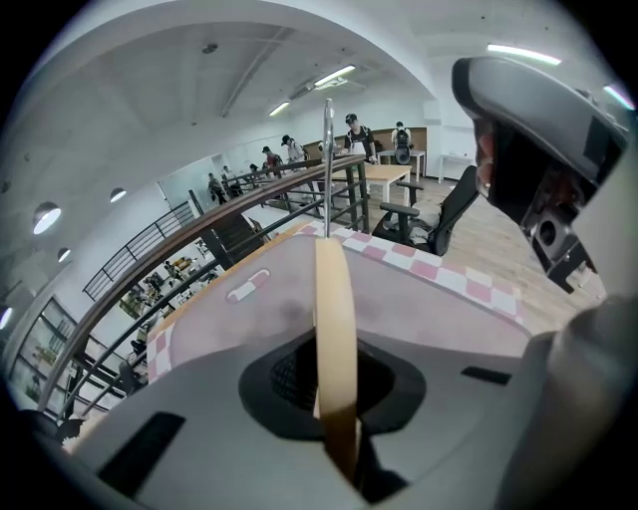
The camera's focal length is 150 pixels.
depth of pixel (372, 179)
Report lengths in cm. about 148.2 centimeters
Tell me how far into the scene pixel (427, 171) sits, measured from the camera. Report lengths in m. about 3.513 meters
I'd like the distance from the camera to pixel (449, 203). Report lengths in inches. about 35.2 inches
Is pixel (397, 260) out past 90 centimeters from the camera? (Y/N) N
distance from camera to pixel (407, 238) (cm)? about 101.1 centimeters
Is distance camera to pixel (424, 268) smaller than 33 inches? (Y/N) Y
